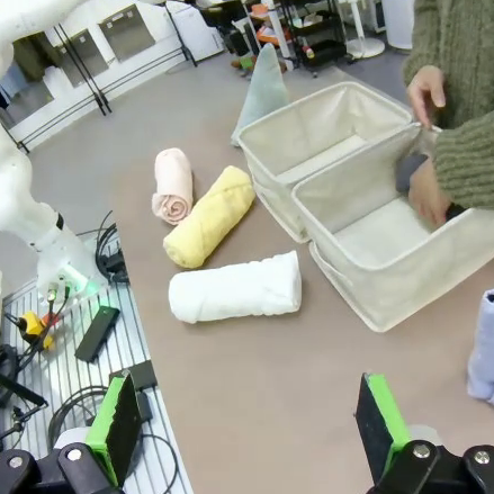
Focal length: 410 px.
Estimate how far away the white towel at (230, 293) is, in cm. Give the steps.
Real span: about 21.2 cm
Opposite edges: (170, 305), (300, 280)
Span in the image = sqrt((300 - 170)^2 + (305 - 280)^2) = 132 px
Depth = focal length * real span / span in the image = 410 * 21.2 / 132 = 65.8 cm
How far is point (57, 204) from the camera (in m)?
2.97
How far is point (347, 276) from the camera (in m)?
0.54
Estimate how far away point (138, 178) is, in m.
1.06
